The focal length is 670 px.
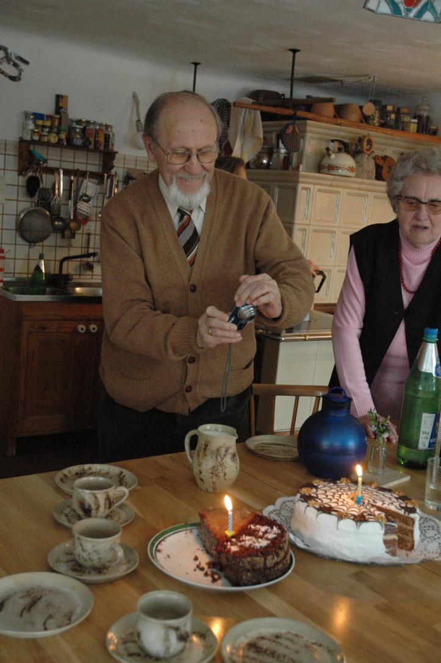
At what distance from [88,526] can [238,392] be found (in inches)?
34.3

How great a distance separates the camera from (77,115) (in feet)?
15.3

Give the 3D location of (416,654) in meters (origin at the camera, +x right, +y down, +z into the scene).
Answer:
(0.27, 0.44, 0.91)

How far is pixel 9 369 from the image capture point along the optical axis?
393 centimetres

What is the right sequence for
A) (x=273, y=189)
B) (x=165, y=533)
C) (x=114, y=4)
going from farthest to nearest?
(x=273, y=189), (x=114, y=4), (x=165, y=533)

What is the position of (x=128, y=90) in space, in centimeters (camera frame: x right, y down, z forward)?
(-67, -174, 487)

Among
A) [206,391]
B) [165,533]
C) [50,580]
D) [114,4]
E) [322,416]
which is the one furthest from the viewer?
[114,4]

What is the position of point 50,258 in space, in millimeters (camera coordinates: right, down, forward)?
(-1171, -506, 4652)

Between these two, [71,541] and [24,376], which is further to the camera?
[24,376]

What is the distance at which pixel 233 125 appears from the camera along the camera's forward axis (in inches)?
192

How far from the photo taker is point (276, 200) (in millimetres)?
5445

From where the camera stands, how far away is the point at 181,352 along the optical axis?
65.1 inches

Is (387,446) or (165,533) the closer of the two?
(165,533)

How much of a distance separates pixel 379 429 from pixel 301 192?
3.98m

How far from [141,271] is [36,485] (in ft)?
2.12

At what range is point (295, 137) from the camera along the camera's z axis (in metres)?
5.04

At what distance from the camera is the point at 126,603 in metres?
0.98

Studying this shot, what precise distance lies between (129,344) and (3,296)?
2492mm

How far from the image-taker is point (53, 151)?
14.9 feet

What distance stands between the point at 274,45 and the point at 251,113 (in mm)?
617

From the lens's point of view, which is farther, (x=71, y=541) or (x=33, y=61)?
(x=33, y=61)

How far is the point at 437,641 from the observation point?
949 millimetres

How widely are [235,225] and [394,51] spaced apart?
117 inches
